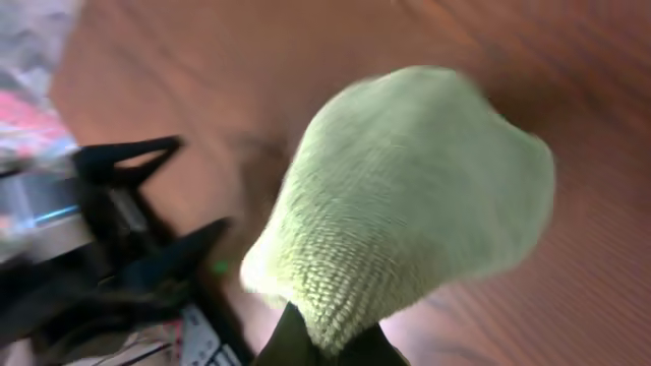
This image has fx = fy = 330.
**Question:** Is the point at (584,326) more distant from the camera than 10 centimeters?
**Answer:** yes

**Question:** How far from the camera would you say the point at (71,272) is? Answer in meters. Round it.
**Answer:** roughly 0.24 meters

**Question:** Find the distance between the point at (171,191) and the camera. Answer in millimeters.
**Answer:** roughly 474 millimeters

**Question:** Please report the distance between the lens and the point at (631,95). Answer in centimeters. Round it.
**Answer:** roughly 23 centimeters

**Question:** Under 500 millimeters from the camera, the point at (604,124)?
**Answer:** yes

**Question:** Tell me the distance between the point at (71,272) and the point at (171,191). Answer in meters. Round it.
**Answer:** roughly 0.24 meters

